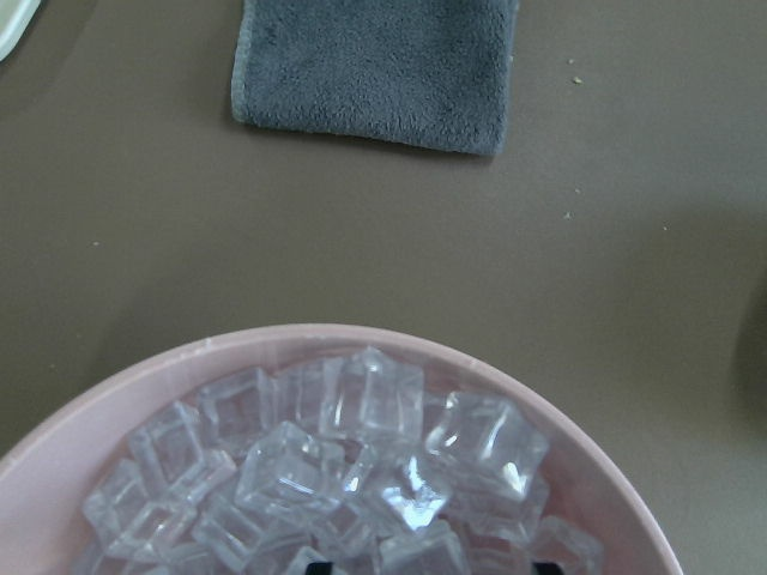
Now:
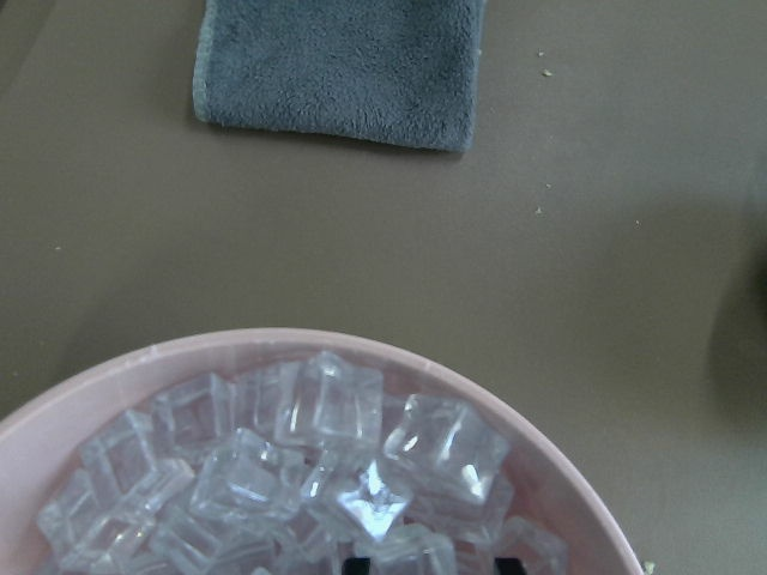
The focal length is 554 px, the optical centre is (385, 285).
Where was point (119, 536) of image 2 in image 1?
[160, 525]
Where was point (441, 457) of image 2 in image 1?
[484, 453]
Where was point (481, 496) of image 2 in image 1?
[521, 493]
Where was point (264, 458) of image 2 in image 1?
[306, 451]
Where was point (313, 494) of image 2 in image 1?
[353, 488]
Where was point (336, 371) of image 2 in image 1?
[378, 368]
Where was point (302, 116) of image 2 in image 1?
[337, 119]
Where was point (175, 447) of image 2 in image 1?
[218, 439]
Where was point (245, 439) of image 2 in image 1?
[289, 432]
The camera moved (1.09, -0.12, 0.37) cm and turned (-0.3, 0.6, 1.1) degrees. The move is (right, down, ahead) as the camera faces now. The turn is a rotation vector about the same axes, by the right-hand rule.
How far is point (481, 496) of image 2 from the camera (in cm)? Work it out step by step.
Same point in image 1: (521, 493)
Lens distortion: small
With the camera's turn undone = (521, 493) rotated by (0.3, -0.6, -1.1) degrees = (519, 487)
Disparity in x = 519 - 481 = 38 px
Pixels from centre = 519 - 385 = 134 px
Depth = (focal length × move right - pixels from centre × move ahead) / disparity = (554 × 1.09 - 134 × 0.37) / 38 = (603.86 - 49.58) / 38 = 554.28 / 38 = 14.6 cm
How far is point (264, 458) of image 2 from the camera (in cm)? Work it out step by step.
Same point in image 1: (306, 451)
Lens distortion: small
With the camera's turn undone = (306, 451) rotated by (0.3, -0.6, -1.1) degrees = (303, 450)
Disparity in x = 303 - 264 = 39 px
Pixels from centre = 303 - 385 = -82 px
Depth = (focal length × move right - pixels from centre × move ahead) / disparity = (554 × 1.09 - (-82) × 0.37) / 39 = (603.86 - (-30.34)) / 39 = 634.2 / 39 = 16.3 cm
